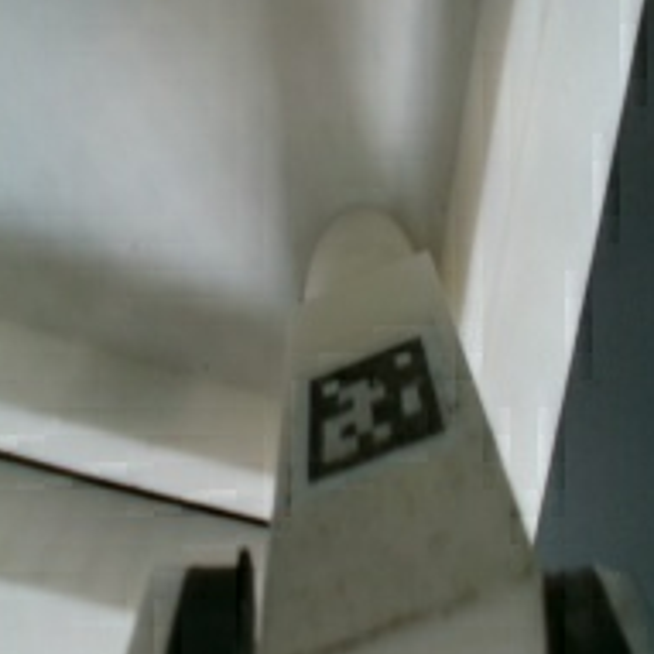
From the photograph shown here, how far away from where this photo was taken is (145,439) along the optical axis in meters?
0.128

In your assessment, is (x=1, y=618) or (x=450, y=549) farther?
(x=1, y=618)

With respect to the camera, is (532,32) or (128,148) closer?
(532,32)

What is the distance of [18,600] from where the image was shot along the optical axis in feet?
0.440

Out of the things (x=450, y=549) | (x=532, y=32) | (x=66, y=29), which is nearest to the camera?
(x=450, y=549)

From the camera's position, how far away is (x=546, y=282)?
119mm

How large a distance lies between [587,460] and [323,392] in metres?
0.107

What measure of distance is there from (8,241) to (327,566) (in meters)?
0.114

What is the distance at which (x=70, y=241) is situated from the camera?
14.2cm

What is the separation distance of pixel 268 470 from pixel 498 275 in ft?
0.196

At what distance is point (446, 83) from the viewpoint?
13.7 centimetres

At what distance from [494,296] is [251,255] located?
6.3 centimetres

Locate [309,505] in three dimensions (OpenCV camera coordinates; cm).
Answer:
(-0.2, 1.4, 7.4)

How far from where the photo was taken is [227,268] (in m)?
0.145

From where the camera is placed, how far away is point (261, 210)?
0.142 m

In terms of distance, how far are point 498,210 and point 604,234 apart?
0.049m

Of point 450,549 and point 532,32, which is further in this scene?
point 532,32

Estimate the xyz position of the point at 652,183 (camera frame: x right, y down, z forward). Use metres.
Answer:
(0.089, -0.022, 0.145)

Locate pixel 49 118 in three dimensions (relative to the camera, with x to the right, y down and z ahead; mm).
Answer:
(-68, -29, 137)

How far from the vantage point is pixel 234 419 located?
5.58 inches

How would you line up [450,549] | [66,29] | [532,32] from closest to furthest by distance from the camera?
[450,549]
[532,32]
[66,29]

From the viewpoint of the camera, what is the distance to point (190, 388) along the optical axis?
14.5 cm

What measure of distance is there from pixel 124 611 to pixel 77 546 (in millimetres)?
16
